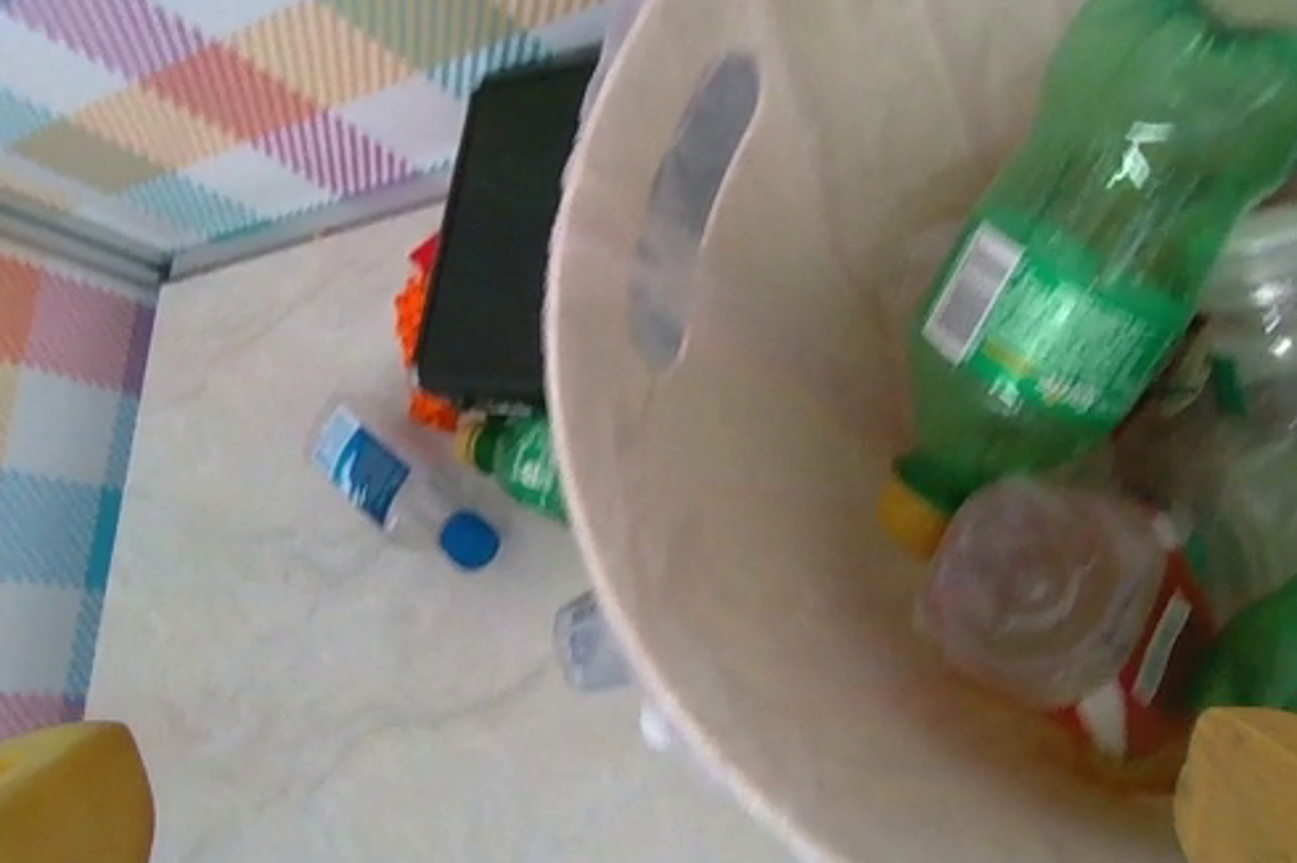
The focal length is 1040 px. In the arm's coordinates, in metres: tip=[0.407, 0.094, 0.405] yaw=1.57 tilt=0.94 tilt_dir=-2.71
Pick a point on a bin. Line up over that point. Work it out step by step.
Bin: pixel (824, 75)
Spot straight below the gripper: (1076, 771)
Error right in the image ≈ -0.032 m
Error up in the image ≈ 0.189 m
Image right, in the arm's axes = (cos(yaw), sin(yaw)) = (cos(1.57), sin(1.57)) = (0.001, 1.000)
Image up, in the arm's axes = (-sin(yaw), cos(yaw)) = (-1.000, 0.001)
Move = error right × image right + error up × image up = -0.032 × (0.001, 1.000) + 0.189 × (-1.000, 0.001) = (-0.189, -0.032) m
Goal = tip + move = (0.407, 0.094) + (-0.189, -0.032) = (0.218, 0.062) m
Length of the move = √((-0.189)² + (-0.032)²) = 0.192 m
Lined up already (within 0.02 m)? 0.192 ≥ 0.02, so no
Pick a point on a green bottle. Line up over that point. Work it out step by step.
Green bottle: pixel (1176, 112)
Spot straight below the gripper: (1076, 771)
Error right in the image ≈ 0.053 m
Error up in the image ≈ 0.144 m
Image right, in the arm's axes = (cos(yaw), sin(yaw)) = (cos(1.57), sin(1.57)) = (0.001, 1.000)
Image up, in the arm's axes = (-sin(yaw), cos(yaw)) = (-1.000, 0.001)
Move = error right × image right + error up × image up = 0.053 × (0.001, 1.000) + 0.144 × (-1.000, 0.001) = (-0.144, 0.053) m
Goal = tip + move = (0.407, 0.094) + (-0.144, 0.053) = (0.263, 0.147) m
Length of the move = √((-0.144)² + 0.053²) = 0.153 m
Lined up already (within 0.02 m)? 0.153 ≥ 0.02, so no
